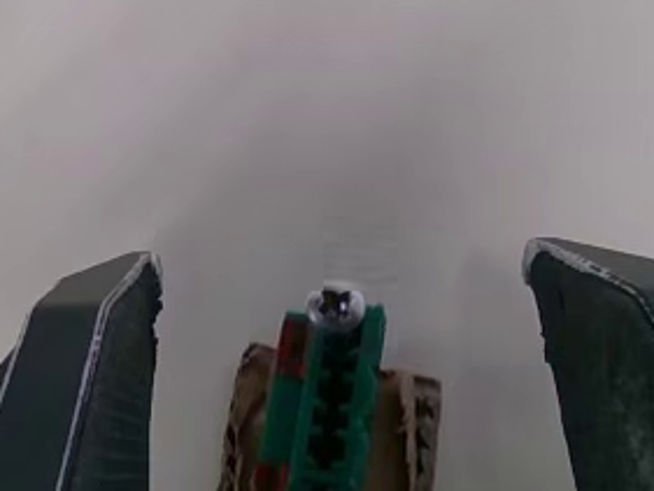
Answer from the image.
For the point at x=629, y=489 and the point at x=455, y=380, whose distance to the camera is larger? point at x=455, y=380
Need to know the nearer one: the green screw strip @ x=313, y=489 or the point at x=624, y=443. point at x=624, y=443
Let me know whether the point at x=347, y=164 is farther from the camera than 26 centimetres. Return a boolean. False
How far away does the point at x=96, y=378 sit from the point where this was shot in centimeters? 7.0
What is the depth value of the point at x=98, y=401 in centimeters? 6.9
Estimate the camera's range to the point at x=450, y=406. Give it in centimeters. 11.8
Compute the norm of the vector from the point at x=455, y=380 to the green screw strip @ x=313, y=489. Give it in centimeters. 2.7
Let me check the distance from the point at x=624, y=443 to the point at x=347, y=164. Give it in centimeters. 6.9
